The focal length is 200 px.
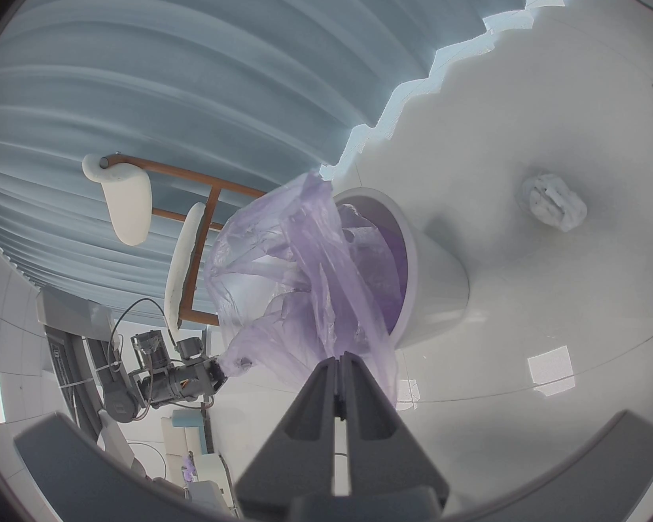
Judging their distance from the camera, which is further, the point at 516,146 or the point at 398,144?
the point at 398,144

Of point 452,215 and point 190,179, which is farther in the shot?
point 190,179

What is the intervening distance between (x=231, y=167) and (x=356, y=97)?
0.495 meters

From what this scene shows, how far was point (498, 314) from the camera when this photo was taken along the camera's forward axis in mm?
262

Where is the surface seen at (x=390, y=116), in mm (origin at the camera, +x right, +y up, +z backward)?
(199, 470, -559)

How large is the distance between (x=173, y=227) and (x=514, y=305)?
124.5cm

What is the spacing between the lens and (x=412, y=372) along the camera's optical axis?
370 mm

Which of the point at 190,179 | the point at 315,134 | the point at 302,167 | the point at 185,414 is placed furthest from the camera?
the point at 185,414

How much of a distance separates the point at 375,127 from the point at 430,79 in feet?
0.785

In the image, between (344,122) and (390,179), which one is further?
(344,122)

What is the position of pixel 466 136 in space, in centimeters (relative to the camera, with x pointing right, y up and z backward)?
(30.1, 27.2, -34.4)

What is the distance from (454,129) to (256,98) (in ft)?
1.755

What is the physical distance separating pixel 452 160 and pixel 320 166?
548 millimetres

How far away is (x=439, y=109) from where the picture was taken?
40.8cm

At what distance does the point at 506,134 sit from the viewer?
268mm

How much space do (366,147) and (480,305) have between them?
588 millimetres

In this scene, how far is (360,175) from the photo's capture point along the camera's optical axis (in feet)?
2.065

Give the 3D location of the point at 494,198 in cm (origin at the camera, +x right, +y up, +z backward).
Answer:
(30.1, 11.2, -28.9)

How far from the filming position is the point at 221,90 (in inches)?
16.68

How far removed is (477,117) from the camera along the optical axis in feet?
1.053

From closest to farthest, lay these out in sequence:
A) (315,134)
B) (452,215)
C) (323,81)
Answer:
(452,215) → (323,81) → (315,134)

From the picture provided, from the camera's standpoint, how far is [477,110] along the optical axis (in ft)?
1.053

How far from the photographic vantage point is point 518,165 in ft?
0.827
